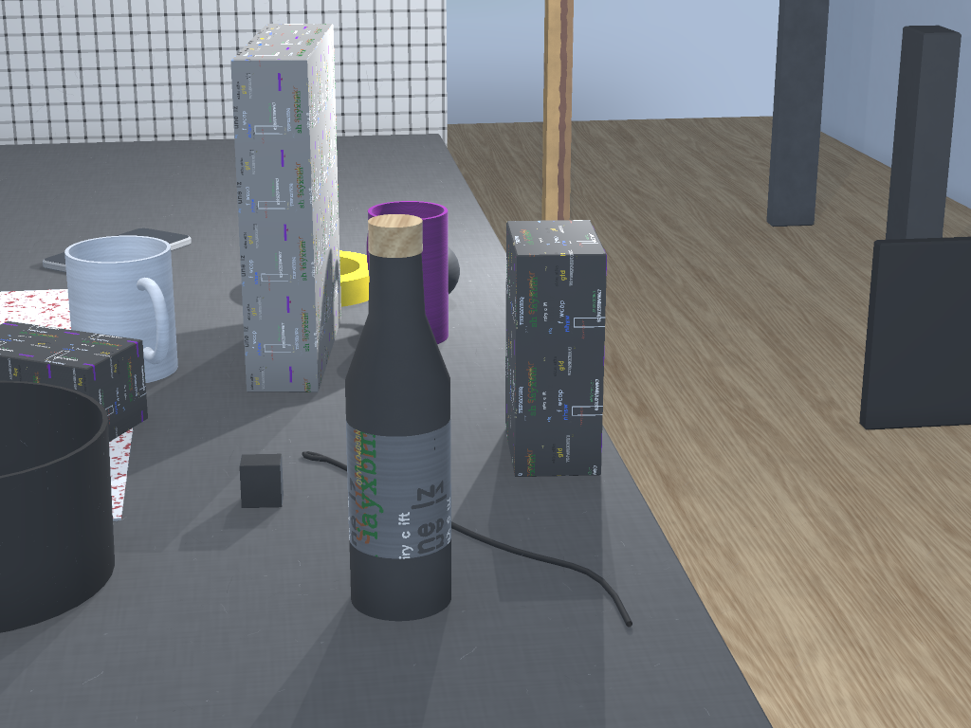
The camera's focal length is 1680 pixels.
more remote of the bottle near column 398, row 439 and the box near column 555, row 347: the box
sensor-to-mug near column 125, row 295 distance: 132 centimetres
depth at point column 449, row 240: 177 centimetres
